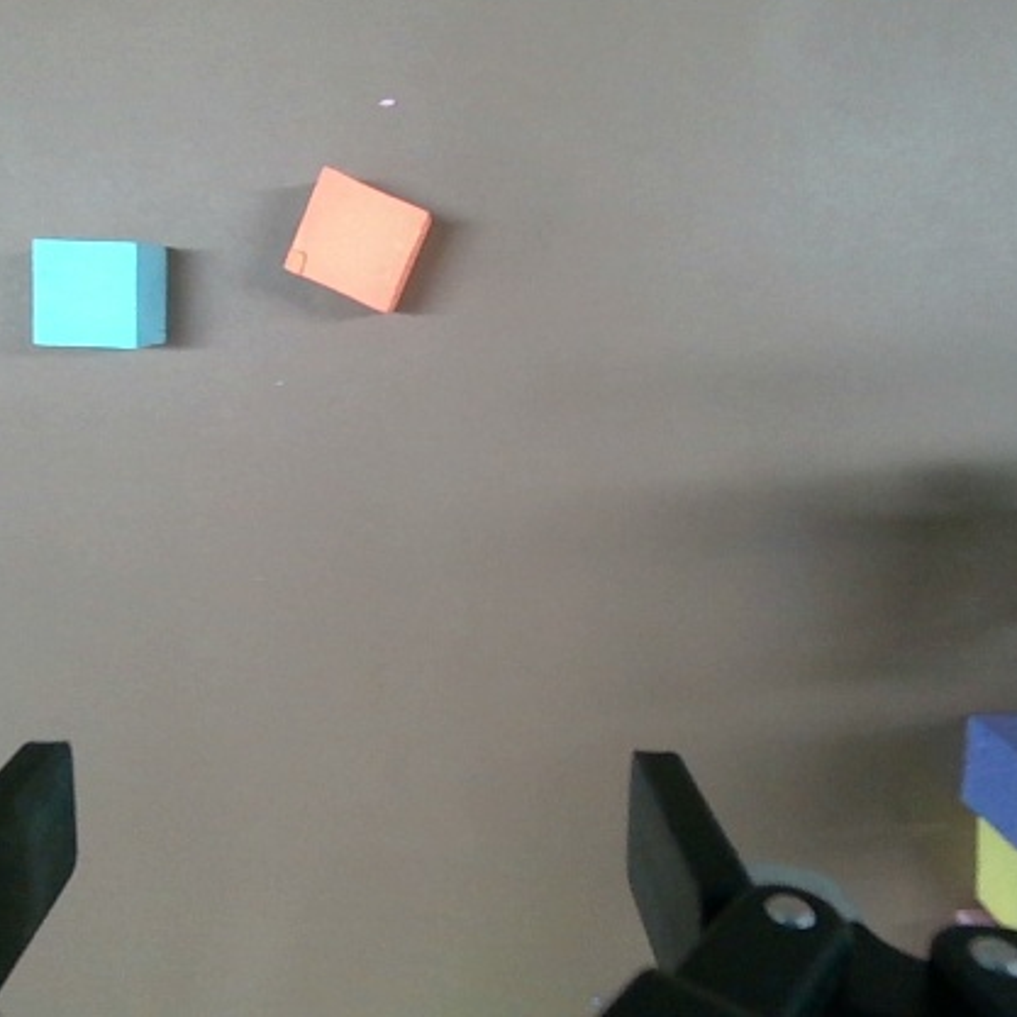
What's the distance from my viewpoint to the orange block at <359, 235>? Roughly 51.7 centimetres.
What's the distance from my viewpoint to the blue block at <98, 291>? Roughly 52.3 centimetres.
Tell me how wide the blue block at <98, 291> is. That'd be about 7.4 centimetres.
Would the orange block at <359, 235> make it through a 10 centimetres-wide passage? Yes
The orange block at <359, 235> from the blue block at <98, 291>, distance? Roughly 14.8 centimetres in a straight line.
